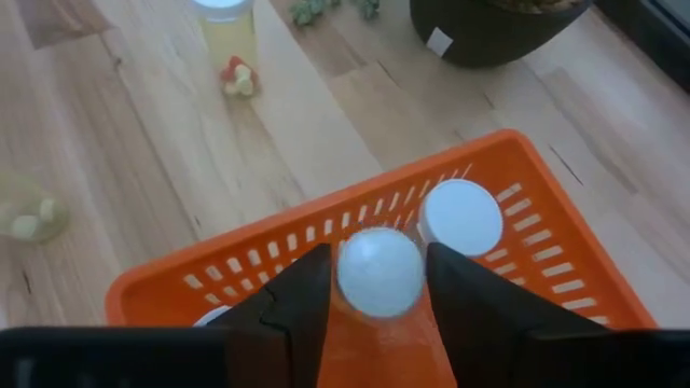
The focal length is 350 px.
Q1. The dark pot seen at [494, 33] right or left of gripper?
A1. right

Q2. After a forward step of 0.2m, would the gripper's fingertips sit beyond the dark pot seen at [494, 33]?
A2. yes

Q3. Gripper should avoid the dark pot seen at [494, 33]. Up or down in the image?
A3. down

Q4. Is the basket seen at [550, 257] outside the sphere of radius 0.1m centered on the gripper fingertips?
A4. no

